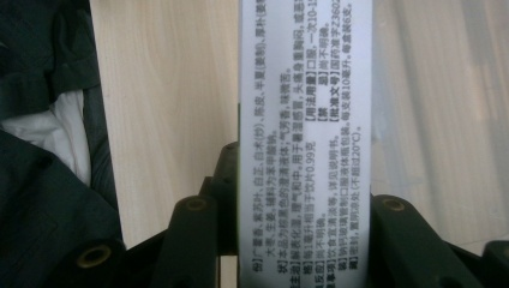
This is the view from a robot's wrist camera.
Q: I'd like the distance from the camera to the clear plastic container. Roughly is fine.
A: 262 millimetres.
